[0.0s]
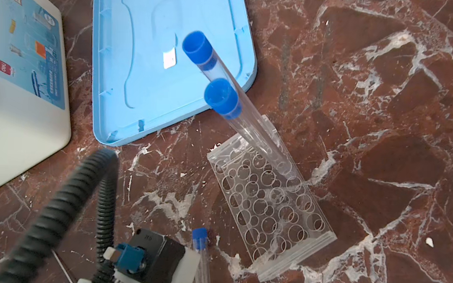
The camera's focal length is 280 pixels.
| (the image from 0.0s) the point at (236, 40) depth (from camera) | 38 centimeters |
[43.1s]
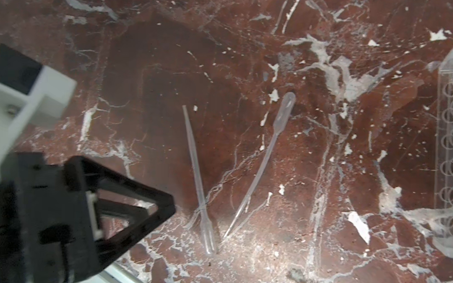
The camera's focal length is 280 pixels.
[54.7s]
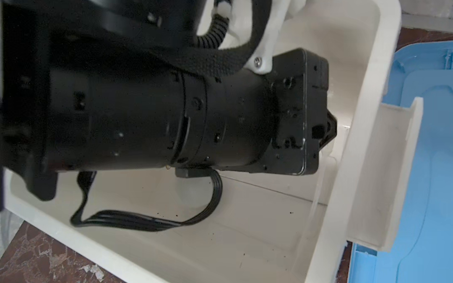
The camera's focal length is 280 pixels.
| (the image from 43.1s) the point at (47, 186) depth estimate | 17 centimeters |
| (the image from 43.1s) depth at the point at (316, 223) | 24 centimeters |
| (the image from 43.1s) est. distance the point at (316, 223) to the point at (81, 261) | 17 centimeters |
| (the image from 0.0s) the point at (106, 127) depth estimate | 44 centimeters |
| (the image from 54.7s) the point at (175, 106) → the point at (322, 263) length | 10 centimeters |
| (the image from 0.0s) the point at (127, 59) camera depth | 47 centimeters |
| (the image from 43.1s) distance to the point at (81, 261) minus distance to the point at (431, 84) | -4 centimeters |
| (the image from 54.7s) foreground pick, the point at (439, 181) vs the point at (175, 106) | the point at (175, 106) |
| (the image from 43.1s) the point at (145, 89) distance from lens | 33 centimeters |
